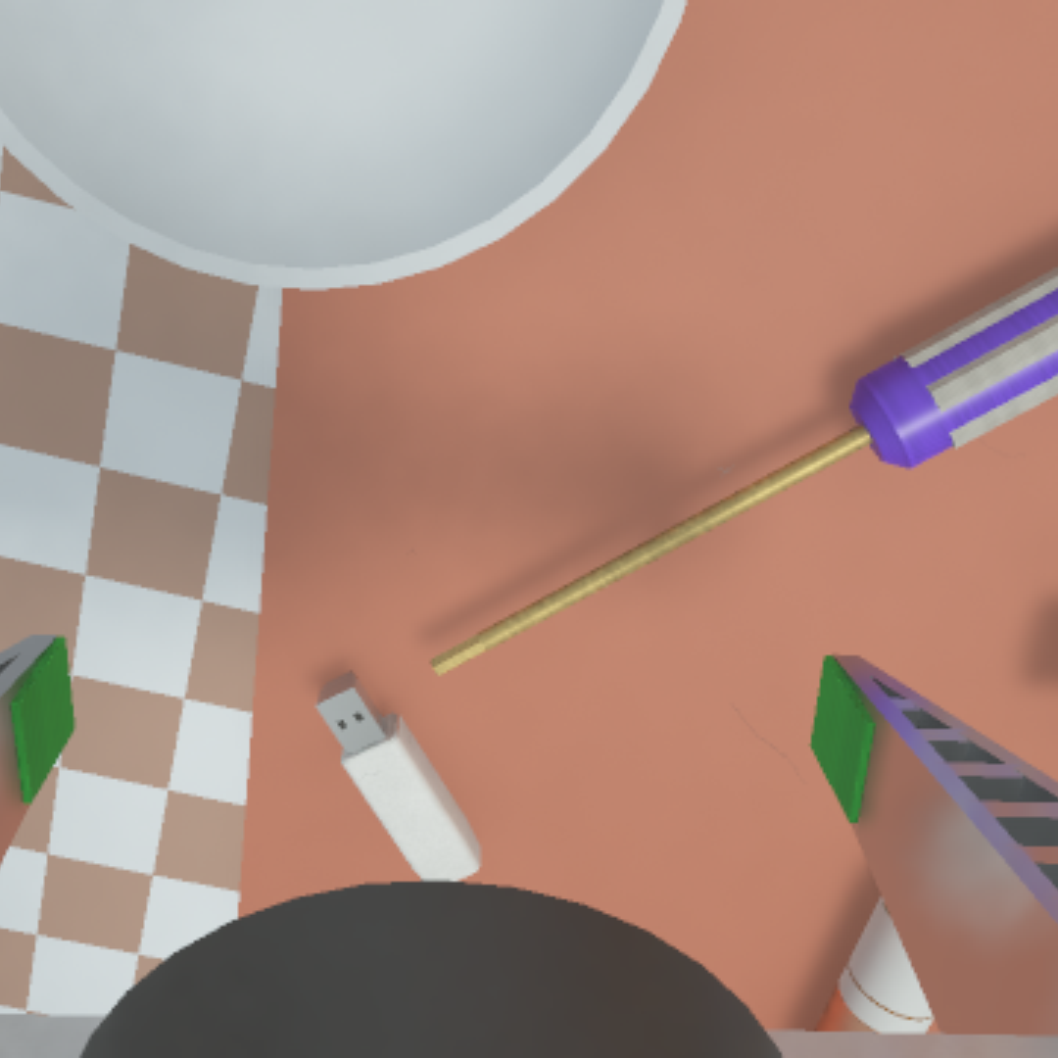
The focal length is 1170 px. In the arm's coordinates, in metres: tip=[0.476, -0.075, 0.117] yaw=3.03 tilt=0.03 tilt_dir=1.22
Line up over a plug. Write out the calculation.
Plug: at (401, 783)
Spot straight below the gripper: (450, 545)
Offset right in the picture ≈ -0.008 m
Offset up in the picture ≈ -0.044 m
Picture right, in the arm's axes = (cos(yaw), sin(yaw)) = (cos(3.03), sin(3.03)) = (-0.994, 0.111)
Picture up, in the arm's axes = (-sin(yaw), cos(yaw)) = (-0.111, -0.994)
Move = offset right × picture right + offset up × picture up = -0.008 × (-0.994, 0.111) + (-0.044) × (-0.111, -0.994) = (0.013, 0.043) m
Target = tip + move = (0.476, -0.075) + (0.013, 0.043) = (0.489, -0.032) m
Distance to move = √(0.013² + 0.043²) = 0.045 m
Lined up to begin with (within 0.02 m)? 0.045 ≥ 0.02, so no
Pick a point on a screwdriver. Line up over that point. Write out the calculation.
Screwdriver: at (1035, 342)
Spot straight below the gripper: (450, 545)
Offset right in the picture ≈ 0.087 m
Offset up in the picture ≈ 0.043 m
Picture right, in the arm's axes = (cos(yaw), sin(yaw)) = (cos(3.03), sin(3.03)) = (-0.994, 0.111)
Picture up, in the arm's axes = (-sin(yaw), cos(yaw)) = (-0.111, -0.994)
Move = offset right × picture right + offset up × picture up = 0.087 × (-0.994, 0.111) + 0.043 × (-0.111, -0.994) = (-0.091, -0.033) m
Target = tip + move = (0.476, -0.075) + (-0.091, -0.033) = (0.385, -0.108) m
Distance to move = √((-0.091)² + (-0.033)²) = 0.097 m
Lined up to begin with (within 0.02 m)? 0.097 ≥ 0.02, so no
